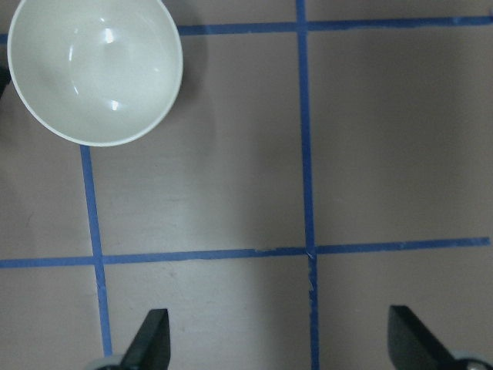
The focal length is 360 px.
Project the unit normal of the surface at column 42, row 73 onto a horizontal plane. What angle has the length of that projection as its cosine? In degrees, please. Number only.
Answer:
21
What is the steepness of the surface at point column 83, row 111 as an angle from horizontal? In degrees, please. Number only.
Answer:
61
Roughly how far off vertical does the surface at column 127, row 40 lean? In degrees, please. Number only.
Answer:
81
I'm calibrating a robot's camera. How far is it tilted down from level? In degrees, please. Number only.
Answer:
83
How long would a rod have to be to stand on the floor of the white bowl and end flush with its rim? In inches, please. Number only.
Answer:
3
